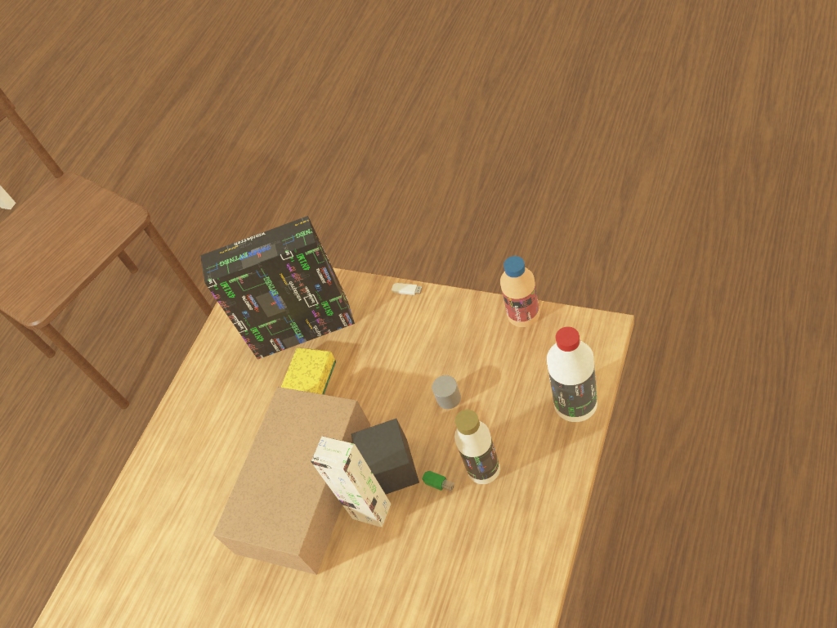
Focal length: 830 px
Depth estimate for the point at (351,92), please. 10 ft
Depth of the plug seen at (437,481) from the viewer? 4 ft
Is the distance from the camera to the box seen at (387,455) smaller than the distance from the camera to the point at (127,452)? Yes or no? yes
